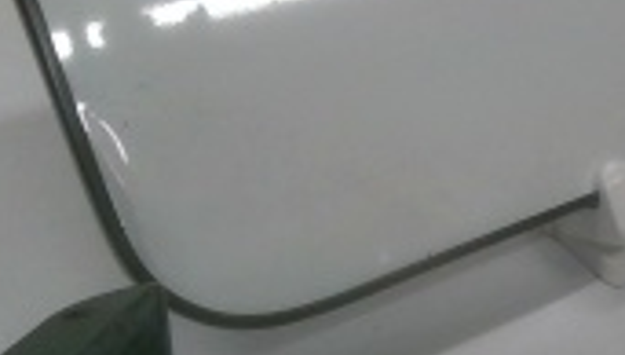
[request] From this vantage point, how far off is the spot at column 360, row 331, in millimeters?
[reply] 209mm
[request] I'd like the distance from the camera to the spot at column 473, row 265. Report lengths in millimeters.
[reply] 226mm
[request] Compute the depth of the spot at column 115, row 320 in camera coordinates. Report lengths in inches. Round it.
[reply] 3in
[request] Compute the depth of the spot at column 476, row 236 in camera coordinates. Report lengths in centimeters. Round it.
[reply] 19cm
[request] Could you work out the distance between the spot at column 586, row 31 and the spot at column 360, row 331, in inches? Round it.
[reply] 4in
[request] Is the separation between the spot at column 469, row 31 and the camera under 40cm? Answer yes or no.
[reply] yes
